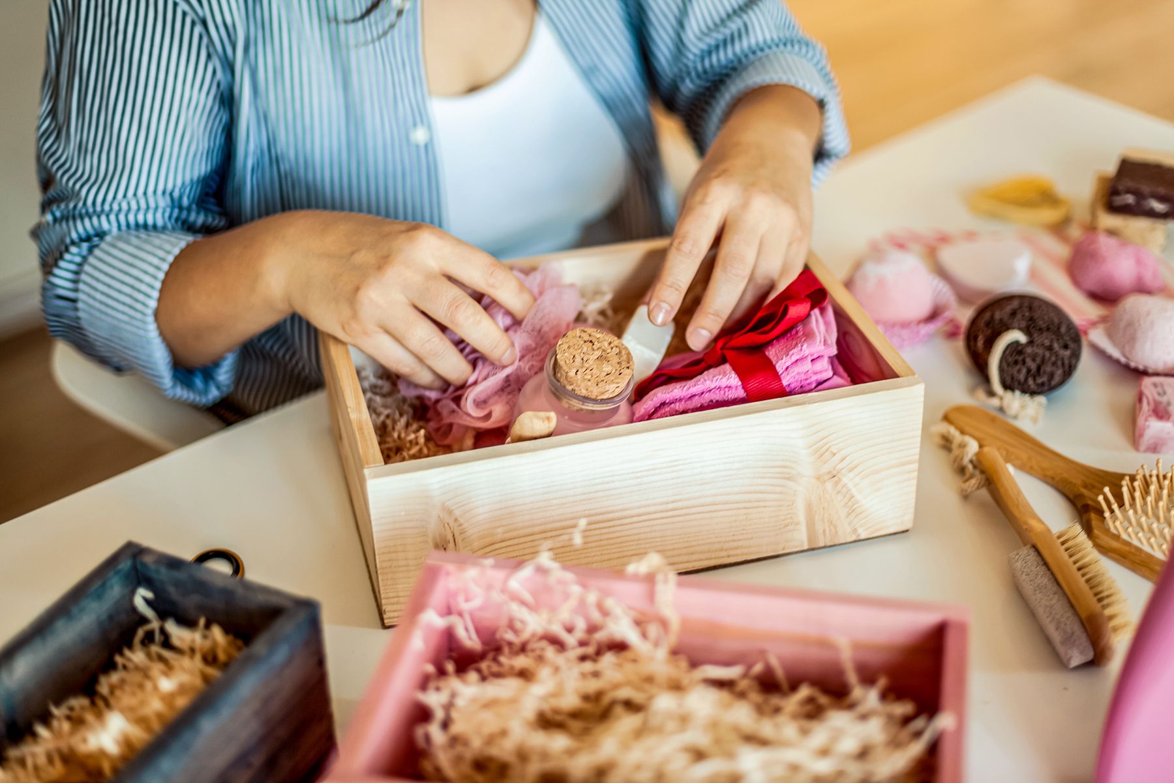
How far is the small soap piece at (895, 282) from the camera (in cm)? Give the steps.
Endpoints: (846, 285), (932, 285)
Actual size ≈ 8.0 cm
Size in pixels = 932 - 846 = 86 px
Focal length ≈ 910 px
Depth = focal length * actual size / size in pixels = 910 * 8.0 / 86 = 84.7 cm
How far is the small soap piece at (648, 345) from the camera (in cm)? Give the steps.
Endpoints: (672, 321), (634, 385)
Actual size ≈ 5.9 cm
Size in pixels = sqrt((672 - 634)^2 + (385 - 321)^2) = 74 px
Depth = focal length * actual size / size in pixels = 910 * 5.9 / 74 = 72.6 cm
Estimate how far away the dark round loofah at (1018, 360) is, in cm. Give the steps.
Endpoints: (964, 343), (1082, 343)
Actual size ≈ 9.9 cm
Size in pixels = 1082 - 964 = 118 px
Depth = focal length * actual size / size in pixels = 910 * 9.9 / 118 = 76.3 cm
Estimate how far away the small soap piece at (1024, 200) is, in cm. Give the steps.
Endpoints: (966, 196), (1069, 214)
Actual size ≈ 11.7 cm
Size in pixels = sqrt((1069 - 966)^2 + (214 - 196)^2) = 105 px
Depth = focal length * actual size / size in pixels = 910 * 11.7 / 105 = 101.4 cm
